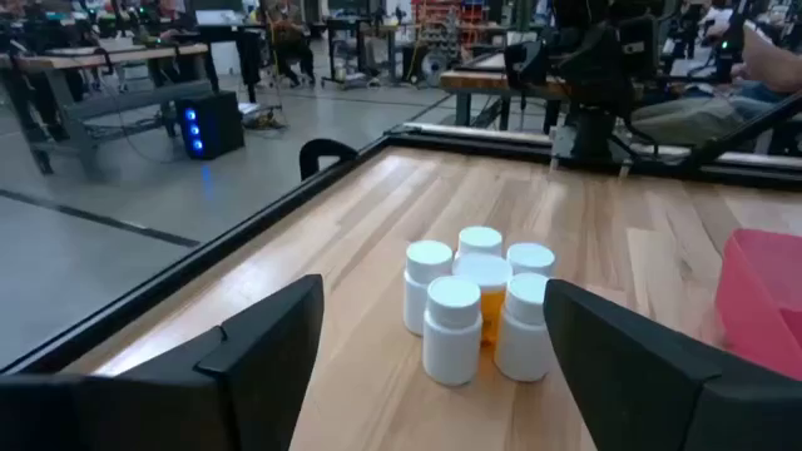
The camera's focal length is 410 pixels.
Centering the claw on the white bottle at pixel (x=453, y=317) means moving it 21 mm right and 88 mm down.
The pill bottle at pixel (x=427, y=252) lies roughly 207 mm from the fingertips.
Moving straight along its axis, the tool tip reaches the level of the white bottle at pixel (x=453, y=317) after 131 mm.
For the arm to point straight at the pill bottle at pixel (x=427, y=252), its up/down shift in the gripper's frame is 70 mm down.
